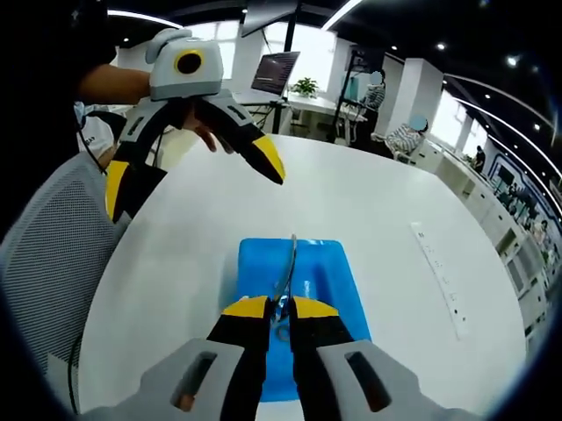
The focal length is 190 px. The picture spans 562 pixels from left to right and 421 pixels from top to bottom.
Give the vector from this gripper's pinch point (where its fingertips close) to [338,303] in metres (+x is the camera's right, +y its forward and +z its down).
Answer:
(0.062, 0.068, 0.044)

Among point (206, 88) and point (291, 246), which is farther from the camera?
point (291, 246)

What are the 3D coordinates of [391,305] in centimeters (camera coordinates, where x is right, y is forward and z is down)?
(15.8, 21.2, 13.2)

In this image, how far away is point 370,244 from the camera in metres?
0.302

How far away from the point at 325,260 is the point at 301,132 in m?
3.206

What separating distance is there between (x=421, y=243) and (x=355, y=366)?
393mm

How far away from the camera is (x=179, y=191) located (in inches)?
13.01

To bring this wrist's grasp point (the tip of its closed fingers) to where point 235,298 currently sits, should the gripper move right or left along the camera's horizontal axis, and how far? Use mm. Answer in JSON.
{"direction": "left", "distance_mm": 59}

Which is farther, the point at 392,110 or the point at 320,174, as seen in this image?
the point at 392,110

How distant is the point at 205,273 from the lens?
21.7cm

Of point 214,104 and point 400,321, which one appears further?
point 400,321

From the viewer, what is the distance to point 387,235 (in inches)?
12.84

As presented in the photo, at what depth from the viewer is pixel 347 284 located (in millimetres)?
187

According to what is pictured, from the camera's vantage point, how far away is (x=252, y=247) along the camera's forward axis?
20.7 centimetres

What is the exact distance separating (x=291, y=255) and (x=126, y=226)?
0.291 metres

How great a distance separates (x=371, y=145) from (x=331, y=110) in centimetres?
62.7

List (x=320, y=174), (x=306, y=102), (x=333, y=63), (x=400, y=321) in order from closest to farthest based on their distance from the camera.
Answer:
(x=400, y=321) < (x=320, y=174) < (x=306, y=102) < (x=333, y=63)

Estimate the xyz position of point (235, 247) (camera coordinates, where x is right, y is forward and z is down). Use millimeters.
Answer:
(-66, 257, 48)

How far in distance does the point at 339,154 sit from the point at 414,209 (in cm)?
31.9

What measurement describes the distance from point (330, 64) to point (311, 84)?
1.260 metres

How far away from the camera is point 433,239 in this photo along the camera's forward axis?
1.115ft

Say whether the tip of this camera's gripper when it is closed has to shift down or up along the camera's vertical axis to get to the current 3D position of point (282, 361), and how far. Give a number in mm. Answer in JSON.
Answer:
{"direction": "down", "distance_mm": 90}

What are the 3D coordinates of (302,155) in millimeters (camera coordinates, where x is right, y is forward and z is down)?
(61, 544, -179)

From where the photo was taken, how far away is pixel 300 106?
1852mm

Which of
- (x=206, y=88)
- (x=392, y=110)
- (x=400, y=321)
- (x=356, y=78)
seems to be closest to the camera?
(x=206, y=88)

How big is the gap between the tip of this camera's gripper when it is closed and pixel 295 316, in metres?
0.043

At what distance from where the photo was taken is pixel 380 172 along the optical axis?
570 millimetres
